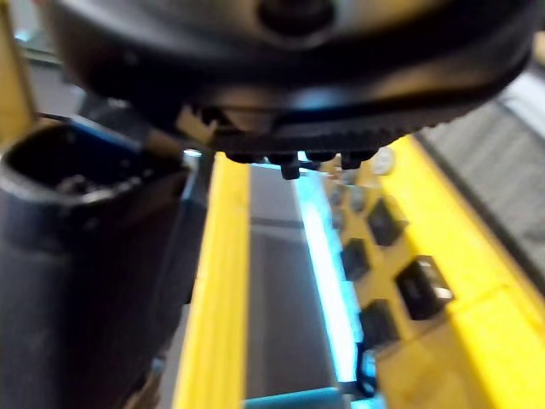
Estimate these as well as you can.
The range from the camera to the spot at pixel (329, 142) is 67 mm.
The spot at pixel (192, 234) lies at a distance from the spot at pixel (305, 105) of about 41 mm.
The vector from the spot at pixel (133, 269) to the spot at pixel (36, 239) has a length of 17 mm.
The actual distance between the spot at pixel (148, 351) and the spot at pixel (199, 23) is close to 74 mm.
Comparing how far the spot at pixel (148, 351) and the spot at pixel (36, 239) are from the camera, the nearer is the spot at pixel (36, 239).
The spot at pixel (133, 269) sits 54 mm from the camera.
